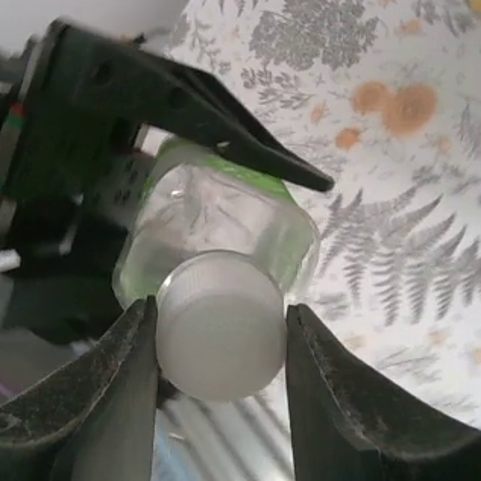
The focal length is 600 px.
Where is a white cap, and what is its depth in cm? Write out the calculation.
Location: (220, 336)
Edges: (220, 251), (220, 401)
Span in the image = 401 - 251 = 150 px
Real span ≈ 3.6 cm
Depth = focal length × real span / span in the image = 600 × 3.6 / 150 = 14.4 cm
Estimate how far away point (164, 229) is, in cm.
18.2
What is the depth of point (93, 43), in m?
0.177
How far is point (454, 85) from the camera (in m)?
0.454
